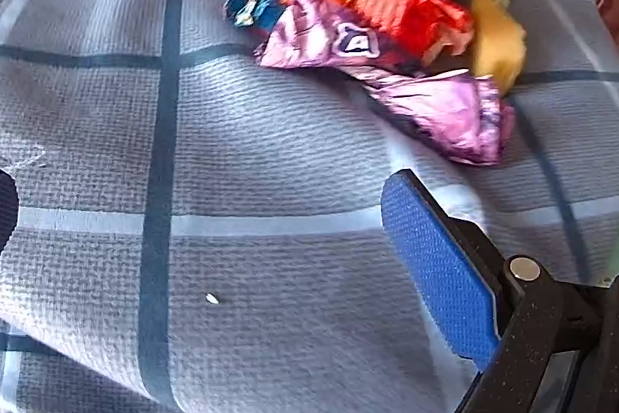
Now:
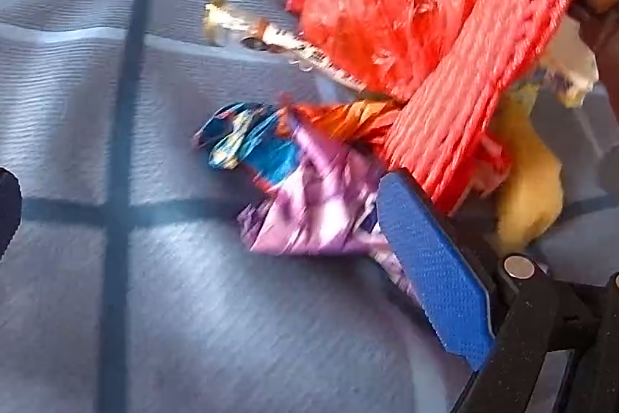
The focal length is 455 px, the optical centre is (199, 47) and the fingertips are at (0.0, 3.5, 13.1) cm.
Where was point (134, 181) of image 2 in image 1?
[182, 40]
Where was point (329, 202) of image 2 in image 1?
[313, 28]
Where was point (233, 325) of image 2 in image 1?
[250, 121]
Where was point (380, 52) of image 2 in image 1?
out of view
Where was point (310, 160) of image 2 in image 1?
[296, 0]
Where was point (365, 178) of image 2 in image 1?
[338, 13]
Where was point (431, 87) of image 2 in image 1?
out of view
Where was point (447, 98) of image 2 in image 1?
out of view
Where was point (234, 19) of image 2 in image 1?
out of view
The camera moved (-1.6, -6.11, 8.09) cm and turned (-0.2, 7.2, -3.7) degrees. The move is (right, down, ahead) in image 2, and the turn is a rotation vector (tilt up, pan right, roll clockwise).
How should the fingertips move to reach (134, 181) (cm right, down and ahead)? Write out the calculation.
In image 1: (182, 40)
Lens distortion: small
With the camera's turn undone = (182, 40) rotated by (0.2, -7.2, 3.7) degrees = (125, 35)
Disparity in y = 35 - 181 = -146 px
Pixels from centre = 35 - 47 = -12 px
Depth = (focal length * move down - pixels from centre * move ahead) / disparity = (455 * (-6.11) - (-12) * 8.09) / (-146) = (-2780.05 - (-97.08)) / (-146) = -2682.97 / (-146) = 18.4 cm
Right of the camera: about -2.7 cm
Down from the camera: about 5.7 cm
From the fingertips = (right, down, depth) - fingertips = (-2.7, 5.7, 18.4) - (0.0, 3.5, 13.1) = (-2.7, 2.2, 5.3) cm
Between the fingers? no
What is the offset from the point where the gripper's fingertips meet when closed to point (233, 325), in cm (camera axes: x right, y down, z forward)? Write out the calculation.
In image 1: (250, 121)
Lens distortion: too large to triangulate
Depth by eye: about 13.6 cm
Right of the camera: about 1.2 cm
Down from the camera: about 9.6 cm
From the fingertips = (right, down, depth) - fingertips = (1.2, 9.6, 13.6) - (0.0, 3.5, 13.1) = (1.2, 6.1, 0.5) cm
Between the fingers? no
